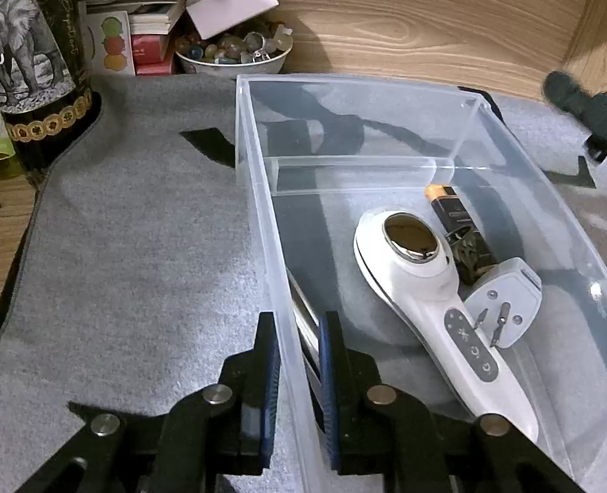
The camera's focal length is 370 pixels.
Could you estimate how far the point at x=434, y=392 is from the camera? It's roughly 16.7 cm from the lens.
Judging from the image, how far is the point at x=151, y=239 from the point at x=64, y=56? I'd say 12.8 cm.
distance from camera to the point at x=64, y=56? Estimated at 16.5 cm.
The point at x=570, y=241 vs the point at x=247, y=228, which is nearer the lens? Should be the point at x=570, y=241.
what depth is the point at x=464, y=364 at 15.4 cm from the camera.
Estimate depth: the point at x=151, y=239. 20.1 cm from the camera.
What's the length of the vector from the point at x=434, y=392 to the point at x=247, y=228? That's roughly 13.8 cm.
